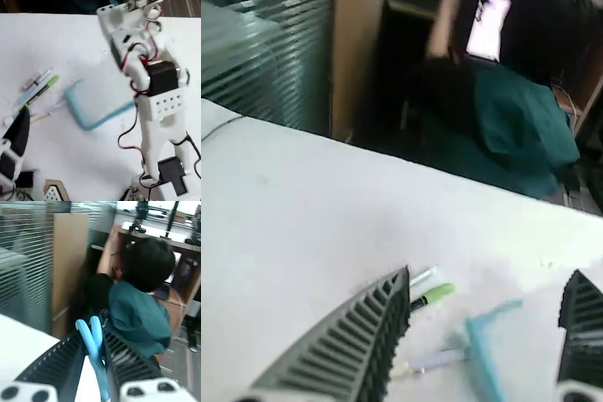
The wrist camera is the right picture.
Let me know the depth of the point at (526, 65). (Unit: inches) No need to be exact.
33
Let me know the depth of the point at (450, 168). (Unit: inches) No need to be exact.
37
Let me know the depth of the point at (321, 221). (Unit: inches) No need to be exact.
20
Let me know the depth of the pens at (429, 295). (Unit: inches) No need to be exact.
17
